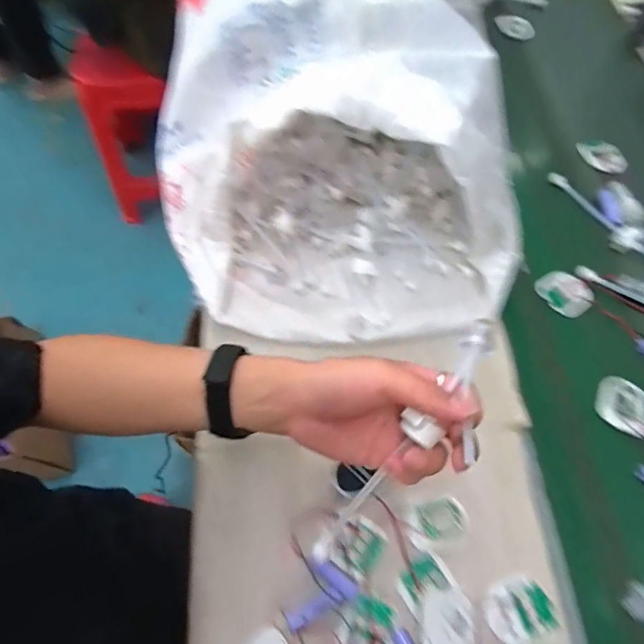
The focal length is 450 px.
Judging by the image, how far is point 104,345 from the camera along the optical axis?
38.3cm

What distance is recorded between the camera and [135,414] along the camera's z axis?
0.364 meters

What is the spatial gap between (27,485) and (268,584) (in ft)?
0.975

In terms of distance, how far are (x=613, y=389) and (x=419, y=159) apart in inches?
14.17

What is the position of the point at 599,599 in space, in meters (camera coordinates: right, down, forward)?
(0.304, 0.303, 0.498)

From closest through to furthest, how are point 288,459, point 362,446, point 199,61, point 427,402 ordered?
point 427,402
point 362,446
point 288,459
point 199,61

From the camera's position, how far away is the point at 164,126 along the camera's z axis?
0.545 m

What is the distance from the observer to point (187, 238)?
0.514 meters

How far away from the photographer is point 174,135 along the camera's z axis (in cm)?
54.3

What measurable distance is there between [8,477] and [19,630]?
0.150 meters

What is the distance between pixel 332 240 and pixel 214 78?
234 mm

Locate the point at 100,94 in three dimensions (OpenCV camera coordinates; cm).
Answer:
(-67.0, -68.8, 134.5)

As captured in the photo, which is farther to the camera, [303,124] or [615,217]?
[615,217]

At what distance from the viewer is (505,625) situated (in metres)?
0.398

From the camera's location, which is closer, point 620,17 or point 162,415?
point 162,415

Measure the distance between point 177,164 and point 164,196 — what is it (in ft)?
0.138

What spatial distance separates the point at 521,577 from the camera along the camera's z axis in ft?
1.376

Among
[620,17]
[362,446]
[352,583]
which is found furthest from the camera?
[620,17]

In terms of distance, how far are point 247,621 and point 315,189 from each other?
18.36 inches

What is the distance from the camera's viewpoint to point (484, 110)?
45.7 centimetres

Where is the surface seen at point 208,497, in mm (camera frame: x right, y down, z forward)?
(-112, 173, 450)

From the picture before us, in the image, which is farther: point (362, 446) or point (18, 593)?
point (18, 593)

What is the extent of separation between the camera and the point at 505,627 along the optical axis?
1.305 feet
